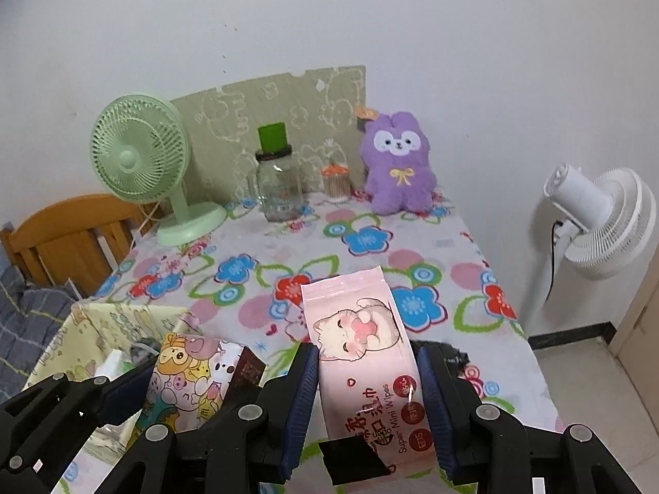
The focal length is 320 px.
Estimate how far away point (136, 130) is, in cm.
38.0
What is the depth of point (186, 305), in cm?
41.1
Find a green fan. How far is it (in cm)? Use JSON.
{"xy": [140, 148], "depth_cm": 40.0}
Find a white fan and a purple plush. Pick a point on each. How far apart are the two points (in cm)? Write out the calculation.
White fan: at (606, 230), depth ≈ 54.0 cm
Purple plush: at (395, 148), depth ≈ 56.4 cm
Gap in the image plane ≈ 48.6 cm
Depth gap = 56.4 - 54.0 = 2.4 cm
Total distance = √(gap in the image plane² + depth gap²) = √(48.6² + 2.4²) = 48.7 cm
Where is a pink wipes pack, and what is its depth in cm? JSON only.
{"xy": [369, 376], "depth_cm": 11.4}
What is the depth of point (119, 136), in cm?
37.4
